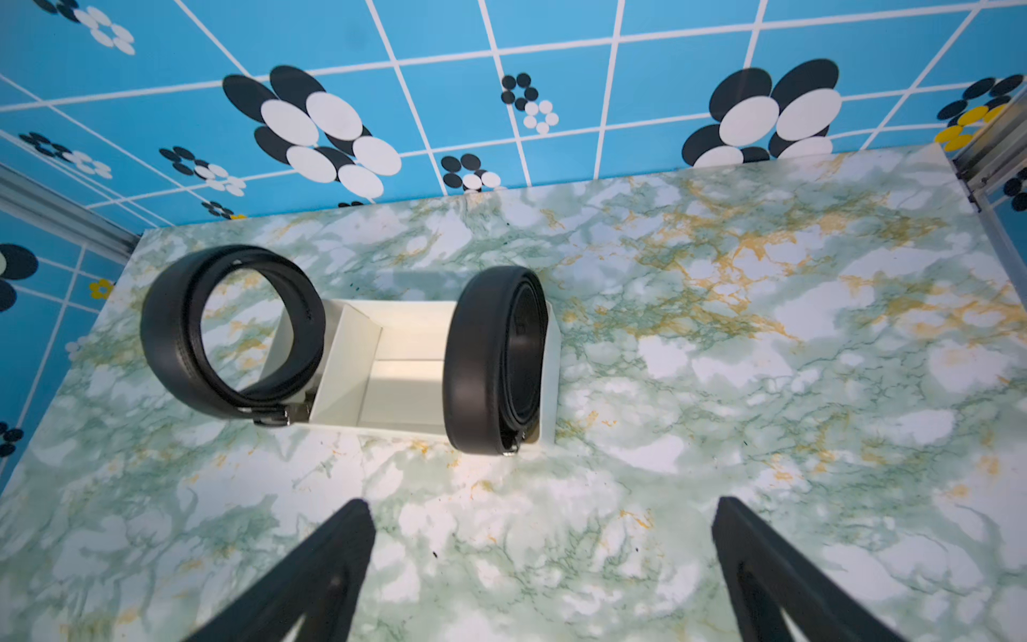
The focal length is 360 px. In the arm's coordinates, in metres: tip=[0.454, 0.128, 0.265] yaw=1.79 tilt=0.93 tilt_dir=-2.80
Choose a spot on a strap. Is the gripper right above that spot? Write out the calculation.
Strap: at (183, 286)
Going straight down, the gripper lands at: (579, 510)
Gap right in the image ≈ -0.267 m
Gap up in the image ≈ 0.131 m
Image right, in the arm's axes = (cos(yaw), sin(yaw)) = (cos(1.79), sin(1.79)) = (-0.217, 0.976)
Image up, in the arm's axes = (-sin(yaw), cos(yaw)) = (-0.976, -0.217)
Move = gap right × image right + gap up × image up = -0.267 × (-0.217, 0.976) + 0.131 × (-0.976, -0.217) = (-0.070, -0.289) m
Target = tip + move = (0.454, 0.128) + (-0.070, -0.289) = (0.384, -0.161) m
Distance to move = √((-0.070)² + (-0.289)²) = 0.297 m
Lined up (within 0.02 m)? 0.297 ≥ 0.02, so no
